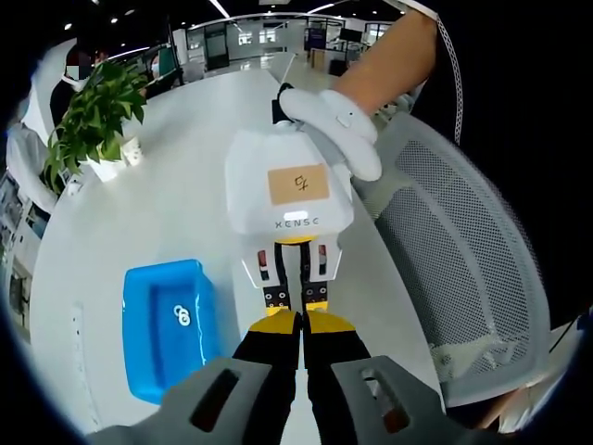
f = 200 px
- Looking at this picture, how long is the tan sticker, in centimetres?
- ~2.6cm
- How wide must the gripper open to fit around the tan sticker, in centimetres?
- ~1.5cm
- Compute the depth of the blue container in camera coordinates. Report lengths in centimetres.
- ~19.4cm
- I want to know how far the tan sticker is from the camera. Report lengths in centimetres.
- ~8.3cm
